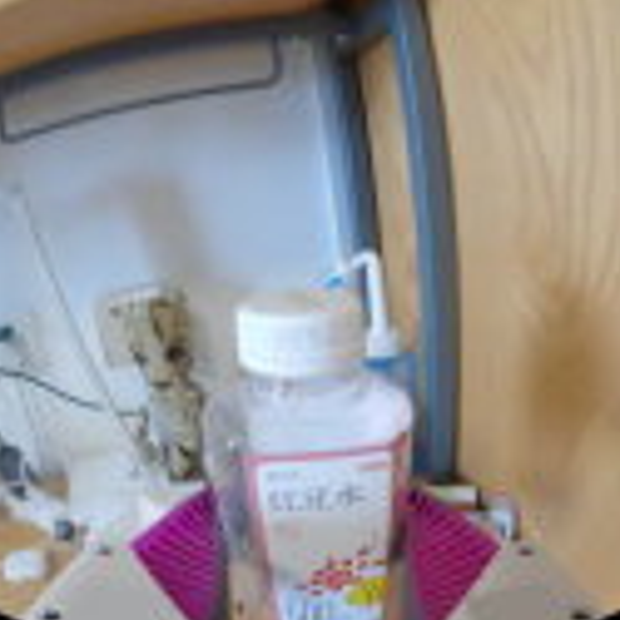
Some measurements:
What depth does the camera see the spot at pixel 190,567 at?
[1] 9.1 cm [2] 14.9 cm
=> [1]
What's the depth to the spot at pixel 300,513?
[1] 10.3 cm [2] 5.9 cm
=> [1]
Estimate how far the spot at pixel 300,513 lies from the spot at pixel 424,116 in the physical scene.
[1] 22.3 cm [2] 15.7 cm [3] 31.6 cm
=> [3]
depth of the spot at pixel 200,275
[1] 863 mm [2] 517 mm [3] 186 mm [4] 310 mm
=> [2]
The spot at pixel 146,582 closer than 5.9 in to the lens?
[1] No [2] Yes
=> [2]
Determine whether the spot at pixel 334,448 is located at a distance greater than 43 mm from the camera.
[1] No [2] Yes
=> [2]
